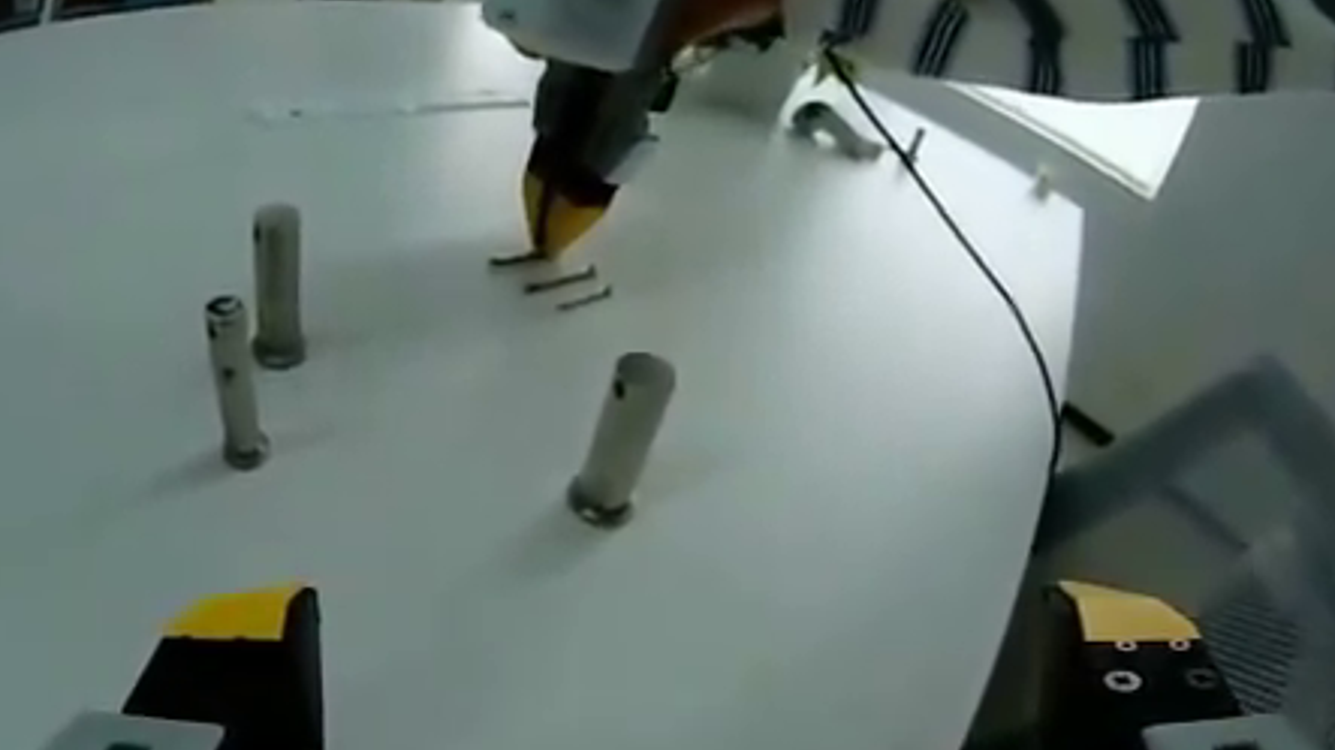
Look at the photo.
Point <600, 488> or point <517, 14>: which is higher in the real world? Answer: point <517, 14>
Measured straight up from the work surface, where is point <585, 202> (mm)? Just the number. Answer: 48
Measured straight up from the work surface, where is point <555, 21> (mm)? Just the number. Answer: 144
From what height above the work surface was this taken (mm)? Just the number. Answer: 181
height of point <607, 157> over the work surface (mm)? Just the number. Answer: 78
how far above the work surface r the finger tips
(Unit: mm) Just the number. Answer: 76
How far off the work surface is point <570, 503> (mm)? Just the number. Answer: 0
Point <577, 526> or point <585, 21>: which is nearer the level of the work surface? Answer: point <577, 526>
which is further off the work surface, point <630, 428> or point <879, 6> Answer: point <879, 6>
